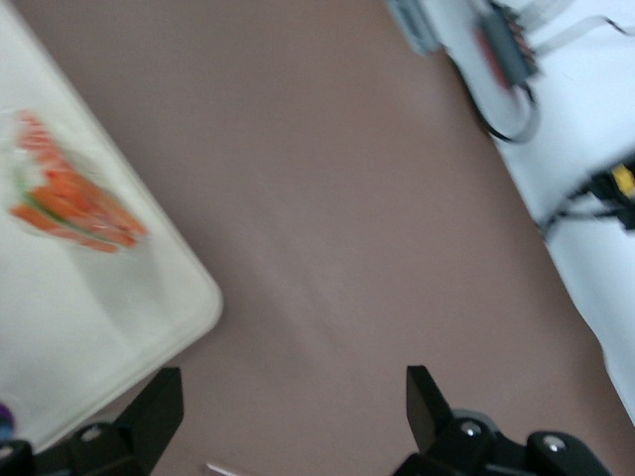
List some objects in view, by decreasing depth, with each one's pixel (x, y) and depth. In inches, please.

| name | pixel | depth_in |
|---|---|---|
| white cutting board | [79, 327] | 14.0 |
| bag of carrots | [53, 196] | 12.3 |

